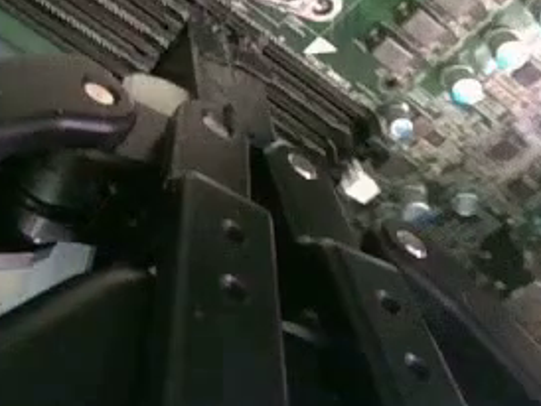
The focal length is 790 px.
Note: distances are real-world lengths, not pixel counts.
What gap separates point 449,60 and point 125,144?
0.430 ft

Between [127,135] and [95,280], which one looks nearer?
[95,280]

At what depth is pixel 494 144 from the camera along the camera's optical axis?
240mm

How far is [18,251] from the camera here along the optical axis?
103 millimetres

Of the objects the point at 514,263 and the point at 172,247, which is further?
the point at 514,263

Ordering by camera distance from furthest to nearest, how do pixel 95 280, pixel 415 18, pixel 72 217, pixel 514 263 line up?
pixel 514 263 → pixel 415 18 → pixel 72 217 → pixel 95 280

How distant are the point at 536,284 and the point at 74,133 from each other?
179 mm

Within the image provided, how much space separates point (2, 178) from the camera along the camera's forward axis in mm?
103

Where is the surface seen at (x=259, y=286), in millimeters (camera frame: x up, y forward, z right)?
(-9, 87, -1)

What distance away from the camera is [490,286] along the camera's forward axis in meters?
0.259

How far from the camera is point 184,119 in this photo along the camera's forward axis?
4.63 inches

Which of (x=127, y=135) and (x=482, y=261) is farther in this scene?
(x=482, y=261)

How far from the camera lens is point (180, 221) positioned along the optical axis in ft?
0.296

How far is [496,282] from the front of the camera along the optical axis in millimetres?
255

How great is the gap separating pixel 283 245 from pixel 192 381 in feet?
0.138

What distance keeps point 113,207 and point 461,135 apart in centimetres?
14.9

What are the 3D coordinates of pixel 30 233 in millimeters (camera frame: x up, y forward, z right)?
(-4, 104, -32)

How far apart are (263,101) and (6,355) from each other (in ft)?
0.270

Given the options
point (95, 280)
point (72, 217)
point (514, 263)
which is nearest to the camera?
point (95, 280)

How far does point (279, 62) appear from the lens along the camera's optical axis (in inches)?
8.29

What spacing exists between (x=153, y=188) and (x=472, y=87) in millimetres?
130

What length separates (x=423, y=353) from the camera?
9.2 cm

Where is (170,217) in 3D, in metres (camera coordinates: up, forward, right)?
(-0.002, 0.094, -0.012)
